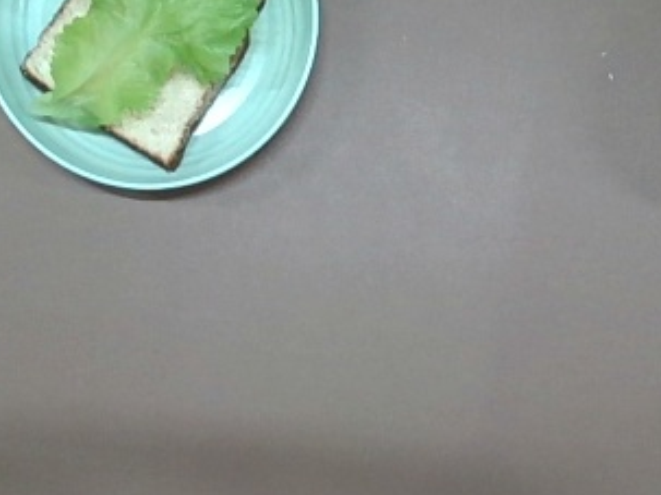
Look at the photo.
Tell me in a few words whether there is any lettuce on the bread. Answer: Yes, there is lettuce.
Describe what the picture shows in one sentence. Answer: A turquoise plate holding a slice of bread topped with green lettuce sits at the upper left of a plain grey-brown surface.
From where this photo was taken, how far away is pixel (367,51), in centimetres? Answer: 52.5 cm
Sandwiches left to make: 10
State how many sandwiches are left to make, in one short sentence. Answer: There are 10 sandwiches left to make.
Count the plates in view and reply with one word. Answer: One
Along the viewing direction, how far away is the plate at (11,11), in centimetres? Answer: 50.9 cm
